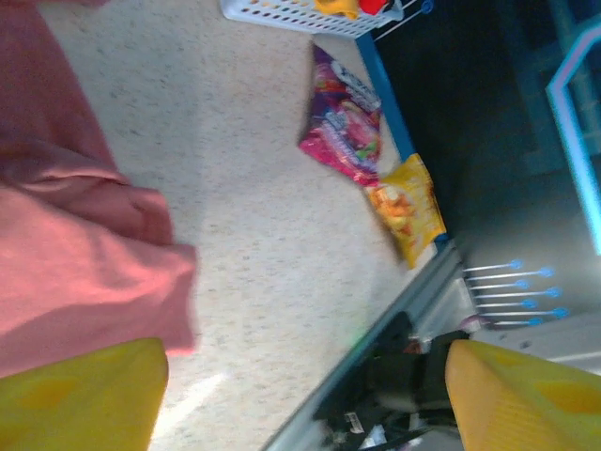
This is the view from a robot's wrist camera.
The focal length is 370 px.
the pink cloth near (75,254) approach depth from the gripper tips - 12.0 centimeters
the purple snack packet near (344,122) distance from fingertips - 37.7 centimeters
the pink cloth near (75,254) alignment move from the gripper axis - left: 14.2 centimeters, then down: 4.4 centimeters
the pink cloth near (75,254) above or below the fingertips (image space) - above
